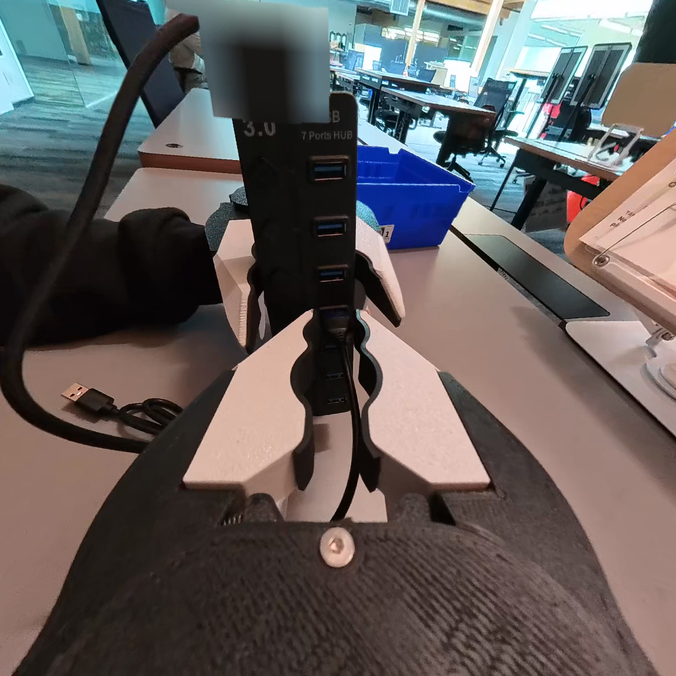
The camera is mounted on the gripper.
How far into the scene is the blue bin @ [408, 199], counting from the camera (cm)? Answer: 42.2 cm, roughly.
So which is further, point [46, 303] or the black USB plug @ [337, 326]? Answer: That's point [46, 303].
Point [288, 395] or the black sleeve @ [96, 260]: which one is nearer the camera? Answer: That's point [288, 395].
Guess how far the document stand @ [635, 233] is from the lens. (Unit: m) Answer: 0.282 m or so.
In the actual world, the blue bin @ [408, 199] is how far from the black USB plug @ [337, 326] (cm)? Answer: roughly 35.2 cm
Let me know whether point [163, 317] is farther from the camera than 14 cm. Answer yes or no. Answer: yes
